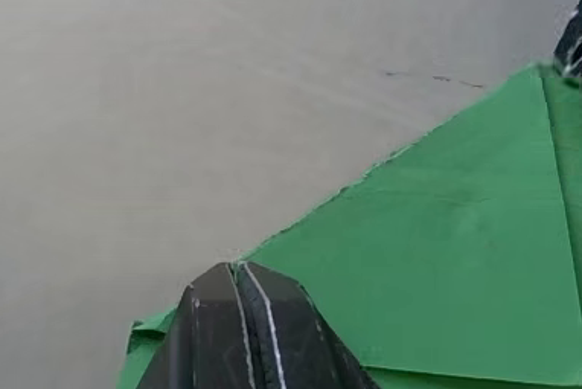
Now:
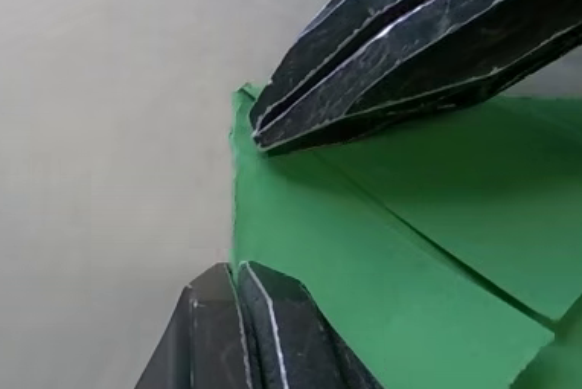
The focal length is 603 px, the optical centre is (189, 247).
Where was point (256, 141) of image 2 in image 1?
moved
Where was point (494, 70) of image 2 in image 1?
moved
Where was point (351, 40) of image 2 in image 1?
moved
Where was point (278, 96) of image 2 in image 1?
moved
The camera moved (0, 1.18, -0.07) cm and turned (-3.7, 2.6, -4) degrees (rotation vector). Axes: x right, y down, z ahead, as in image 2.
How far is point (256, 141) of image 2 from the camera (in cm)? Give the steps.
Match in image 1: it moved, so can't triangulate
Estimated depth ≈ 11.6 cm
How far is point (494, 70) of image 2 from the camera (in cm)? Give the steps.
Match in image 1: it moved, so can't triangulate
Estimated depth ≈ 9.4 cm
